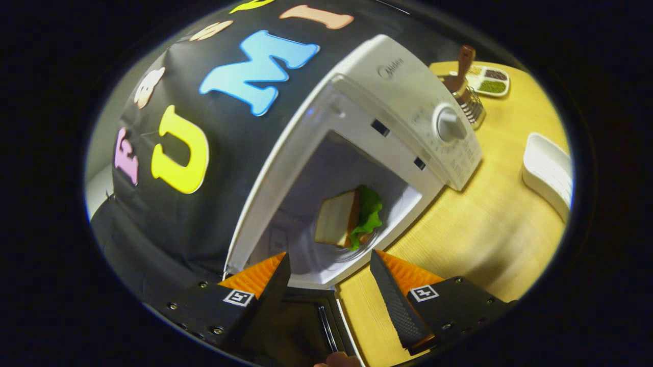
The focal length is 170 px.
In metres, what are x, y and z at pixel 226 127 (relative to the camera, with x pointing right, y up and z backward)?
(-0.301, 0.200, -0.389)

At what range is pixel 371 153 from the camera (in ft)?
0.499

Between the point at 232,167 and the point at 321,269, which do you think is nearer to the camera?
the point at 321,269

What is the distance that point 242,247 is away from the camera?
180 millimetres

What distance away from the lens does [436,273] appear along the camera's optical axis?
17.1 cm

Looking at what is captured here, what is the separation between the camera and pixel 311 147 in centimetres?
13.4

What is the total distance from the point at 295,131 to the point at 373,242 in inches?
9.31

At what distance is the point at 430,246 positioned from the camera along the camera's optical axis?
0.681ft

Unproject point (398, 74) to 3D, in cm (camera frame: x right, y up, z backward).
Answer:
(5.5, 9.8, -8.9)

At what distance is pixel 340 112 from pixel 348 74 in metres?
0.040

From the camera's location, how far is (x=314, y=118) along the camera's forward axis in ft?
0.397

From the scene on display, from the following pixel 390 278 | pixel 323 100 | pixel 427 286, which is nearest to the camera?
pixel 427 286

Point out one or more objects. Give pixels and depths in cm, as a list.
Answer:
- microwave [407, 101]: 10.2 cm
- sandwich [343, 218]: 28.5 cm

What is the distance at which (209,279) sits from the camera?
0.450 metres

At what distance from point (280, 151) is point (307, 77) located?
1.327ft

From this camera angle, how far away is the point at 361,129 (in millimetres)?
134

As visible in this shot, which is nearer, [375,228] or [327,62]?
[375,228]

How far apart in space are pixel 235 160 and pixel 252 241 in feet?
1.187
